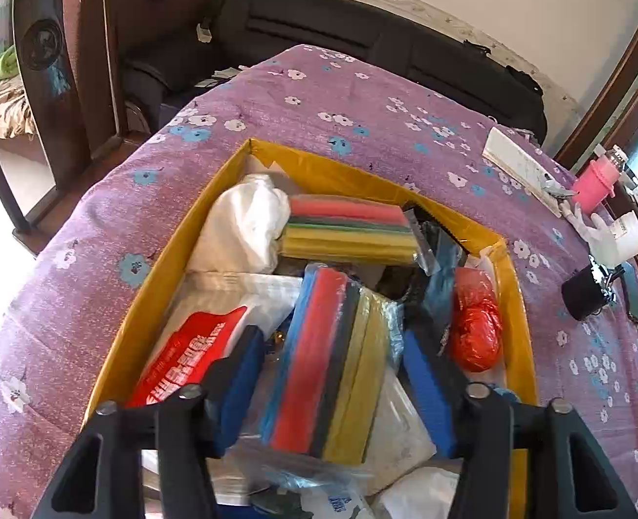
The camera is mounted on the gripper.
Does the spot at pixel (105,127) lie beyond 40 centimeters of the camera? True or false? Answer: True
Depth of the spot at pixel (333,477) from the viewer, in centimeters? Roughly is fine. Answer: I'd estimate 10 centimeters.
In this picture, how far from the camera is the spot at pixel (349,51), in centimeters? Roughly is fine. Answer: That's 115 centimeters.
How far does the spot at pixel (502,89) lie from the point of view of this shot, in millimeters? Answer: Roughly 1149 millimeters from the viewpoint.
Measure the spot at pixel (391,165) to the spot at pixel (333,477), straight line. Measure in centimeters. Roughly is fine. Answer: It's about 29 centimeters.
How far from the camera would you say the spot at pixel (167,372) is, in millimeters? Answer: The depth is 115 millimeters.
